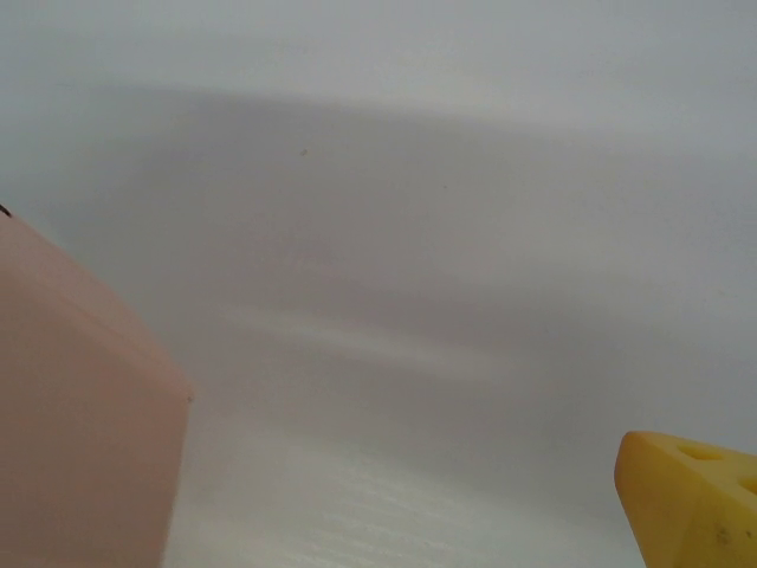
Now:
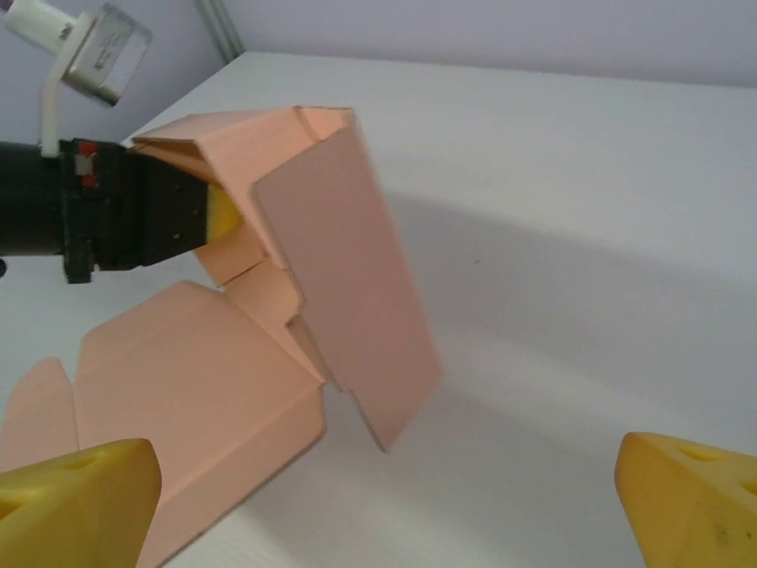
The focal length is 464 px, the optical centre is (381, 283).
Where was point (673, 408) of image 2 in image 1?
[545, 280]
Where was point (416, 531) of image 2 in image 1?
[268, 508]
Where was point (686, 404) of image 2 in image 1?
[558, 271]
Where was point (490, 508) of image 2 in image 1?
[353, 454]
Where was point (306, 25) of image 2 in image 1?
out of view
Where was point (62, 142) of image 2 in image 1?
moved
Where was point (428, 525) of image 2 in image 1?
[282, 496]
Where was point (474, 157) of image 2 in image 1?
[283, 17]
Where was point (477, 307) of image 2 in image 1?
[307, 206]
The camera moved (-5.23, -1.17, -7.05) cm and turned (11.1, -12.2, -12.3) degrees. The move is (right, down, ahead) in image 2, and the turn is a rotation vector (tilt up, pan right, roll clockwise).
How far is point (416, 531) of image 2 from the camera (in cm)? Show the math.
Same point in image 1: (268, 508)
Lens distortion: small
Without the rotation = (268, 508) rotated by (-11.1, 12.2, 12.3) degrees = (303, 596)
Parallax in x = 303 − 416 = -113 px
Pixels from centre = 303 − 381 = -78 px
Depth = (focal length × move right − pixels from centre × move ahead) / parallax = (464 × (-5.23) − (-78) × (-7.05)) / (-113) = (-2426.72 − 549.9) / (-113) = -2976.62 / (-113) = 26.3 cm
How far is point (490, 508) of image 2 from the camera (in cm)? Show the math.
Same point in image 1: (353, 454)
Lens distortion: small
Without the rotation = (353, 454) rotated by (-11.1, 12.2, 12.3) degrees = (404, 565)
Parallax in x = 404 − 490 = -86 px
Pixels from centre = 404 − 381 = 23 px
Depth = (focal length × move right − pixels from centre × move ahead) / parallax = (464 × (-5.23) − 23 × (-7.05)) / (-86) = (-2426.72 − (-162.15)) / (-86) = -2264.57 / (-86) = 26.3 cm
